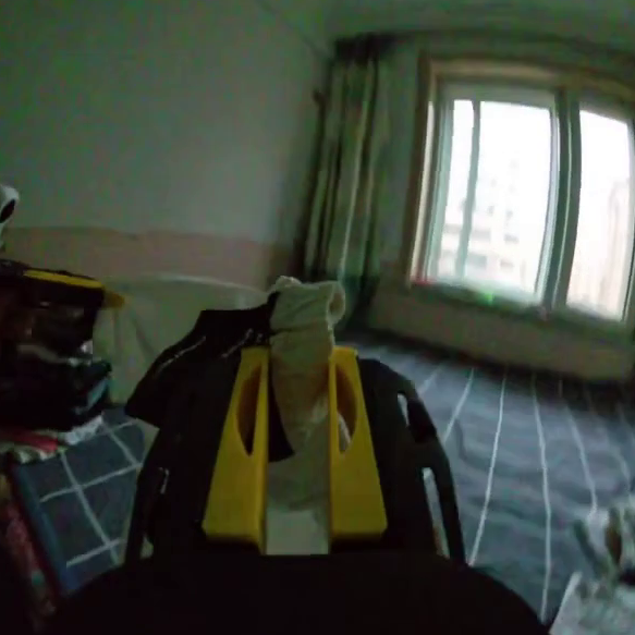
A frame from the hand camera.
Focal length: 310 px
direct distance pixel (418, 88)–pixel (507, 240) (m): 1.55
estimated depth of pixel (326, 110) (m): 2.38
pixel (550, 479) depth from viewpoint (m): 0.87
